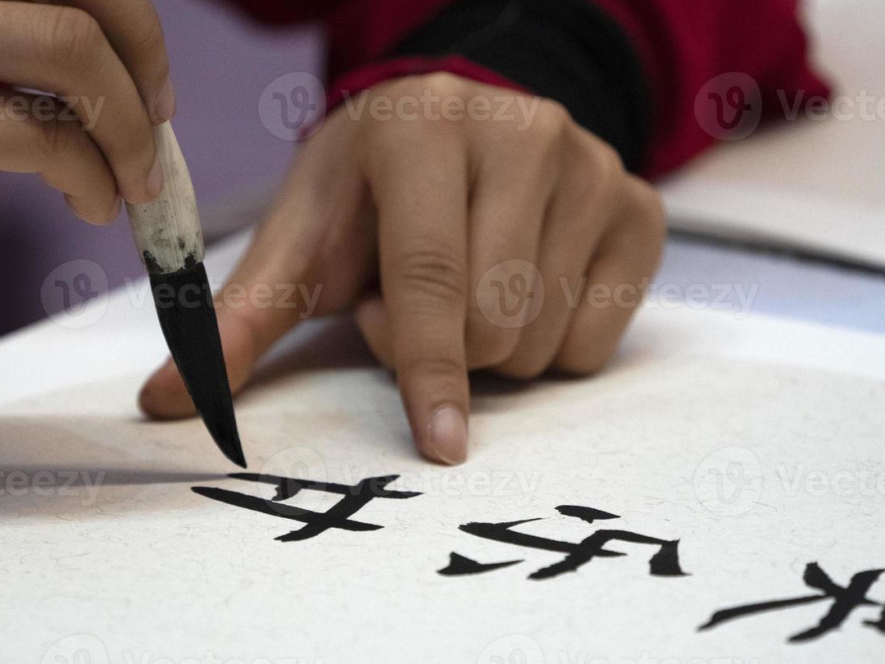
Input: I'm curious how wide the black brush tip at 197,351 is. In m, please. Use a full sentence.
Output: Measured across, the black brush tip at 197,351 comes to 0.012 m.
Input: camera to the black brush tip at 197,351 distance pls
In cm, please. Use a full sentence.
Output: Along the camera's viewing axis, the black brush tip at 197,351 is 38.0 cm out.
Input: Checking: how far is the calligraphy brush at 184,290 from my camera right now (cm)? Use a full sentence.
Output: In camera coordinates, the calligraphy brush at 184,290 has a depth of 37.3 cm.
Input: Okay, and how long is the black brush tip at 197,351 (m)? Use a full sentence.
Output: Judging from the image, the black brush tip at 197,351 is about 0.047 m long.
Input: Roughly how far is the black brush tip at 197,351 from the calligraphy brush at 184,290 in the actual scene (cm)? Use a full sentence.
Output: The distance of the black brush tip at 197,351 from the calligraphy brush at 184,290 is about 1.6 cm.
